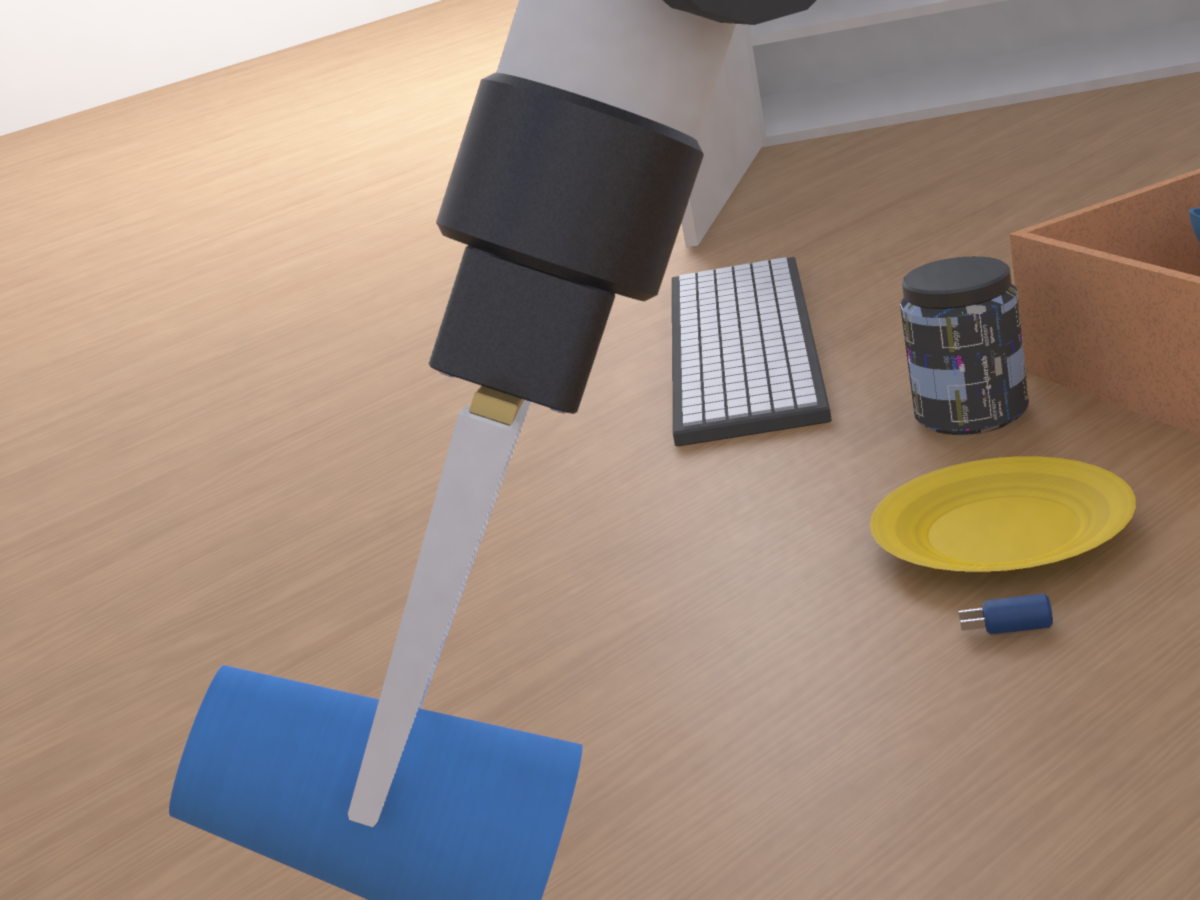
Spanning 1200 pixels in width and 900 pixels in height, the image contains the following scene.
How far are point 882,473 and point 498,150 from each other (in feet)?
2.98

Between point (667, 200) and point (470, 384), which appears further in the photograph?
point (470, 384)

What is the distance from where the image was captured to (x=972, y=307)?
1373 millimetres

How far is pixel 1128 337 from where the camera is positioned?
137.4 cm

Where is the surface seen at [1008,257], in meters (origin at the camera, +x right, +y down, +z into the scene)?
(0.402, -0.190, 1.794)

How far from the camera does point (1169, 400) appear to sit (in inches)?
53.33

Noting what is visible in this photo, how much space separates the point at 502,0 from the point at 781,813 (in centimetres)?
341.5

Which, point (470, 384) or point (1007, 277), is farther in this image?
point (470, 384)

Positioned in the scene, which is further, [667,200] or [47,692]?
[47,692]

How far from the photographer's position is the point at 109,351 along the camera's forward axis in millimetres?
2083

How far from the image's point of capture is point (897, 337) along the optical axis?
1.64 meters

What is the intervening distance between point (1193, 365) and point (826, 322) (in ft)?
1.50

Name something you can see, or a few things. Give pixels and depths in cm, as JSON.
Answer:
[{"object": "plug", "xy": [1009, 615], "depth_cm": 111.5}, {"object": "plate", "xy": [1002, 513], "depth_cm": 126.9}]

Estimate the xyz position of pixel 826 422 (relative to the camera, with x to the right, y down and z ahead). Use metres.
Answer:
(0.185, -0.022, 1.489)

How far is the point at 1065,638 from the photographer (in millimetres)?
1106

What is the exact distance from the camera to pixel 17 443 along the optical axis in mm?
1835

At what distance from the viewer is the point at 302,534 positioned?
1.48 meters

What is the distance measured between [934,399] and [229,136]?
2081 mm
